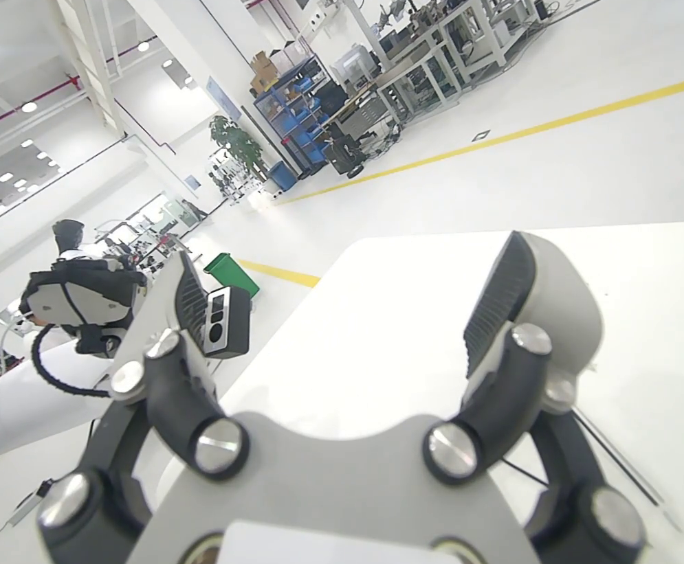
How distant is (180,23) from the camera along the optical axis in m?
3.727

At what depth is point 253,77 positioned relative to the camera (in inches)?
171.93

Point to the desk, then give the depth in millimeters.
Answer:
[662,304], 273 millimeters

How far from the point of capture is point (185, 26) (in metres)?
3.769

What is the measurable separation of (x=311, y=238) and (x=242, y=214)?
3.457 meters

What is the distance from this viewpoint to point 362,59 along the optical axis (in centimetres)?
377.8

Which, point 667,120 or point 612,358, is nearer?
point 612,358

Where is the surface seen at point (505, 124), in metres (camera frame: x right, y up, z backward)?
(1.253, 1.211, -2.173)

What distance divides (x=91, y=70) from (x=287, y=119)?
3.822m

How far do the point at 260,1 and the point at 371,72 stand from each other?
12.444 ft

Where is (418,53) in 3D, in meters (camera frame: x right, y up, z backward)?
(0.926, 2.744, -3.247)

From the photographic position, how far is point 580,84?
6.212 ft

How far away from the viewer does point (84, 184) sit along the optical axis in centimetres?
561.0

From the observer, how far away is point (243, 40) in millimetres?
4164

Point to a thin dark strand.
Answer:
(620, 465)

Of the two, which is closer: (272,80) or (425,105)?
(425,105)

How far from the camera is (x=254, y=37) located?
13.850 feet

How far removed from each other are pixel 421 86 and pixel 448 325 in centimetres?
449.9

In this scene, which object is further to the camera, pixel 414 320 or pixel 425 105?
pixel 425 105
